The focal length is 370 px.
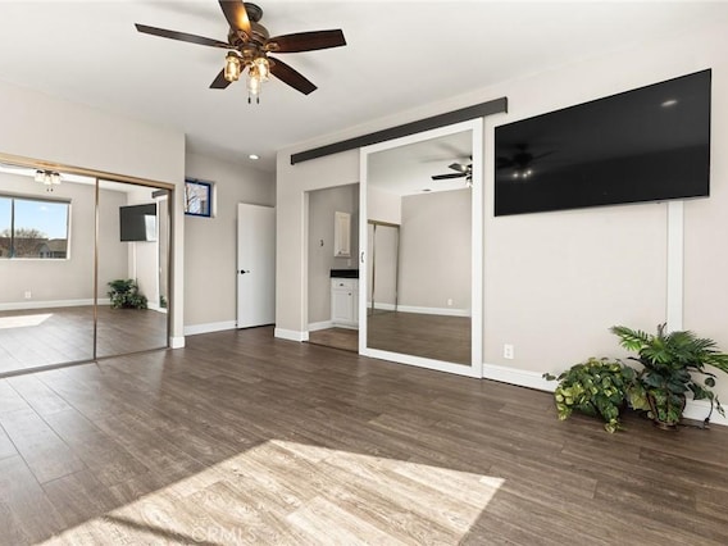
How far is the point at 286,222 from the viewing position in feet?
17.8

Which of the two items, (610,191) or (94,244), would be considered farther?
(94,244)

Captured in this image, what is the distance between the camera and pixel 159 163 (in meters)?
4.54

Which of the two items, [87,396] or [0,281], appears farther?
[0,281]

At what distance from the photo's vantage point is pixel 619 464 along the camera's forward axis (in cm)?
204

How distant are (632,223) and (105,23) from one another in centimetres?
413

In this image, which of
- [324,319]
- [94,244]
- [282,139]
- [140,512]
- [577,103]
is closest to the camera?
[140,512]

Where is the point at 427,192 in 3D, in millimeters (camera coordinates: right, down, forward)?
(691, -877, 4075)

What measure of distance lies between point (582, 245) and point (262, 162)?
4919 mm

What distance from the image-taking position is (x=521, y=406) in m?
2.88

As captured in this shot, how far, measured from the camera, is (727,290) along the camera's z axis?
2.56m

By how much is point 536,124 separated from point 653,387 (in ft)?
7.30

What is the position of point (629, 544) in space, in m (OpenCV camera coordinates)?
(1.03, 1.05, 1.45)

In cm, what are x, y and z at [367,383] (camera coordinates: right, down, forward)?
(3, 102, 342)

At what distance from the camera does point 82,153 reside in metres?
3.91

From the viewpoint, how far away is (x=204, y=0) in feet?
7.68

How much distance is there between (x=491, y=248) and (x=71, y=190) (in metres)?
4.42

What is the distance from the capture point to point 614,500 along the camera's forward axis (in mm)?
1725

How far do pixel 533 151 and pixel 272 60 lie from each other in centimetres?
227

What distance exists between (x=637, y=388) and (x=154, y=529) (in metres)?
2.96

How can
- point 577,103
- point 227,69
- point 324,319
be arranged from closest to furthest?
point 227,69
point 577,103
point 324,319

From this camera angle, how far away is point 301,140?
5.08 meters

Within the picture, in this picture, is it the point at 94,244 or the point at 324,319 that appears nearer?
the point at 94,244
